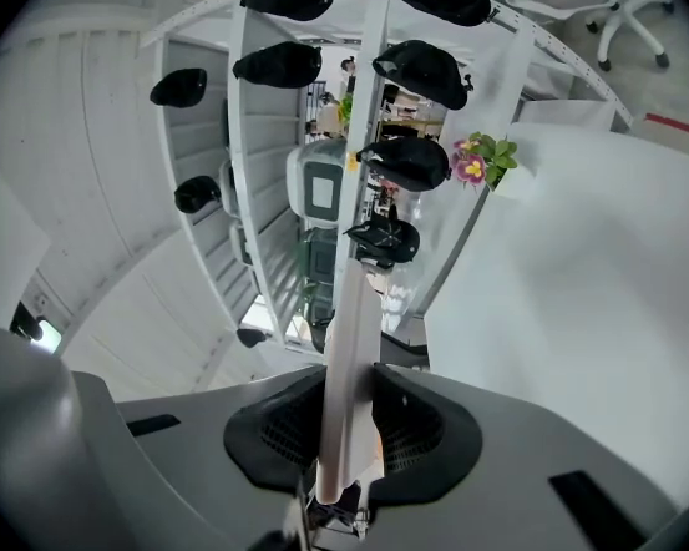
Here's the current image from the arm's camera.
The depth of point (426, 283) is 788 millimeters.
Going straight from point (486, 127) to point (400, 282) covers 923 millimeters.
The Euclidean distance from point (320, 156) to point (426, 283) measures 664 millimeters.
